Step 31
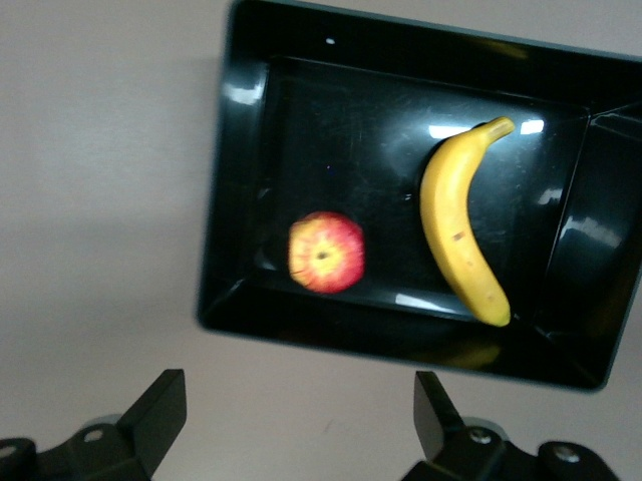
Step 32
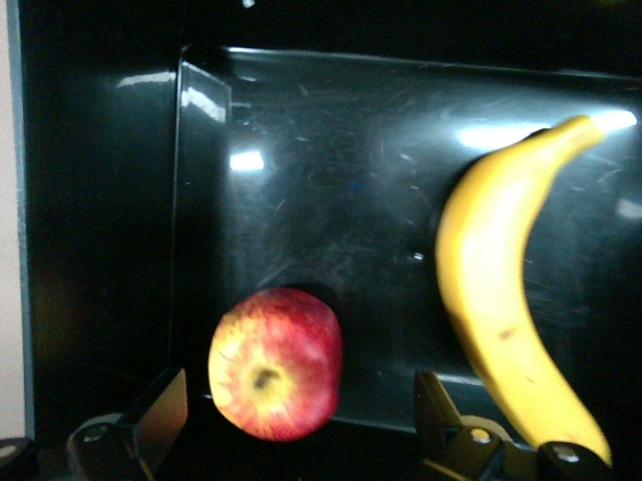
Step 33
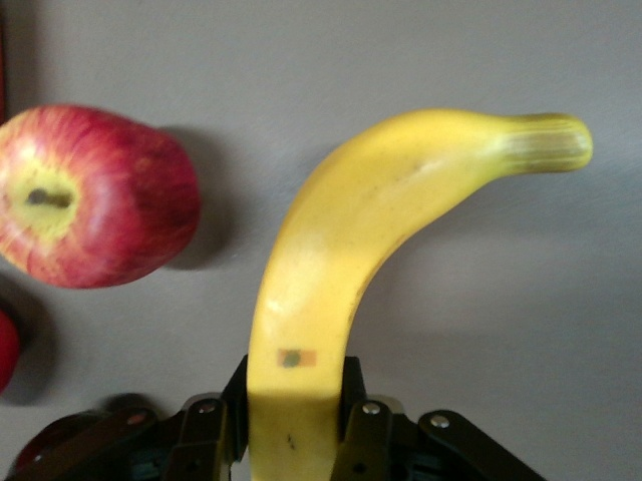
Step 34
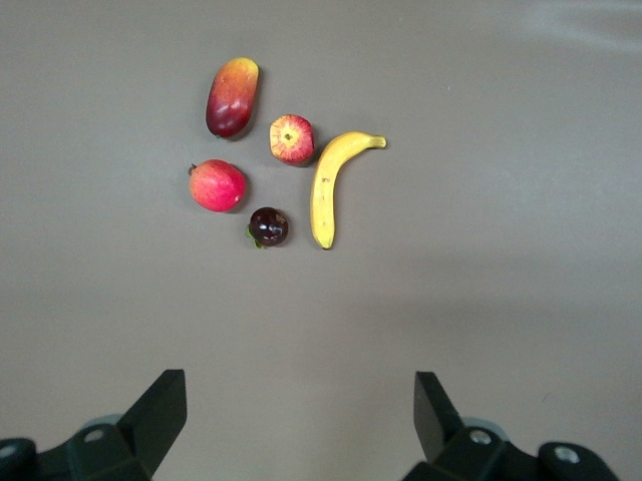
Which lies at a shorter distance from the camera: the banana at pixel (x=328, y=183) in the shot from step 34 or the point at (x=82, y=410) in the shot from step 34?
The banana at pixel (x=328, y=183) in the shot from step 34 is closest.
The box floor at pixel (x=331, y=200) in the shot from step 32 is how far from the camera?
Somewhere near 225 mm.
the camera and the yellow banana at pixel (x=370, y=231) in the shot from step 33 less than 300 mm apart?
yes
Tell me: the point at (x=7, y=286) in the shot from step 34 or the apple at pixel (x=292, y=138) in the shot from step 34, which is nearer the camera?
Going with the apple at pixel (x=292, y=138) in the shot from step 34.
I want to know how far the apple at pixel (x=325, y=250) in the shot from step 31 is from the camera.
Looks like 314 mm.
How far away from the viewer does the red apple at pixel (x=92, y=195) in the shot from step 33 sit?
I'd estimate 124 mm.
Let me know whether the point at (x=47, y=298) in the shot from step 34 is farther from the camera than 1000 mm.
no
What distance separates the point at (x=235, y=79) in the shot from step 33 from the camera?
176 mm.
